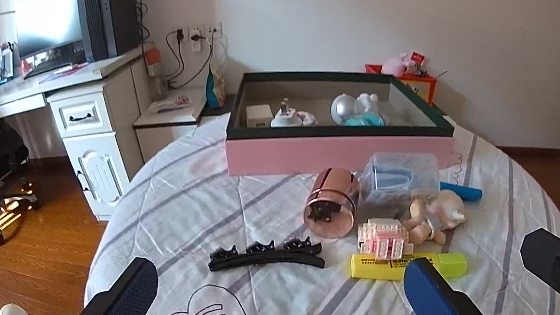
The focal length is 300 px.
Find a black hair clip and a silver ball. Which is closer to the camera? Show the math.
Black hair clip: pixel (300, 252), depth ≈ 23.9 cm
Silver ball: pixel (343, 107), depth ≈ 41.7 cm
Comparison: 23.9 < 41.7
Closer: black hair clip
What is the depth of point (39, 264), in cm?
102.9
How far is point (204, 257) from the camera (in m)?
0.242
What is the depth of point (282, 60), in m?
1.437
